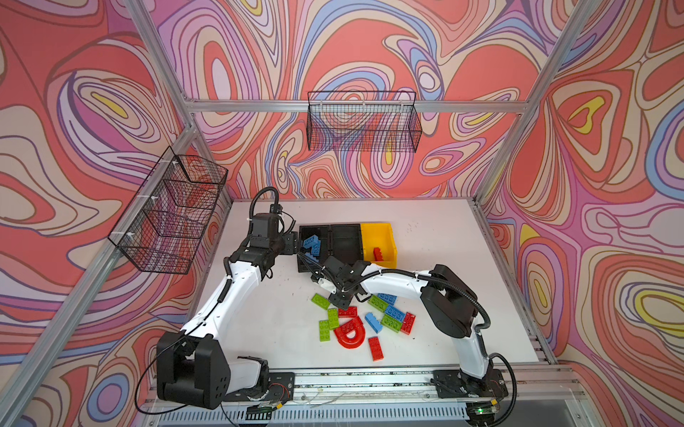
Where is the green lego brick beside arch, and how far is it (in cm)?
(333, 313), 86.8 cm
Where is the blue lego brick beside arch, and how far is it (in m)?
(373, 322), 0.846 m
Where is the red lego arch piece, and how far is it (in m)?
(356, 324), 0.848 m
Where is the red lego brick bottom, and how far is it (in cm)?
(377, 354), 79.7 cm
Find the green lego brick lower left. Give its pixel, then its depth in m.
(324, 324), 0.857 m
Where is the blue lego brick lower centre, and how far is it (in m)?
(397, 314), 0.866 m
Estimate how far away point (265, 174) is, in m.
1.18
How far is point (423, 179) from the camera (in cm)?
121.0
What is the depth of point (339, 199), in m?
1.29
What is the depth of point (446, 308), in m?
0.50
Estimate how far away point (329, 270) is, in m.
0.73
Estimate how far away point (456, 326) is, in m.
0.51
